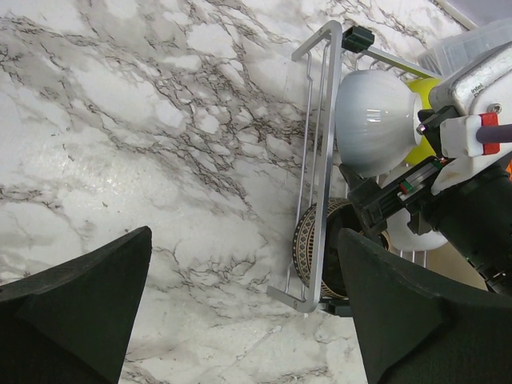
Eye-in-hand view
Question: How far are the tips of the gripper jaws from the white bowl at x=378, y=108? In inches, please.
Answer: 8.5 inches

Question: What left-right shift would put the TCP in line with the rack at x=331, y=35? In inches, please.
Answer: 3.2 inches right

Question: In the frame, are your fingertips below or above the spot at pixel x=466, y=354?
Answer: above

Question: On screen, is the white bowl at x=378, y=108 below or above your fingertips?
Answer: above

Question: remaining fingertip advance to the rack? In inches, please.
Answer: 9.9 inches

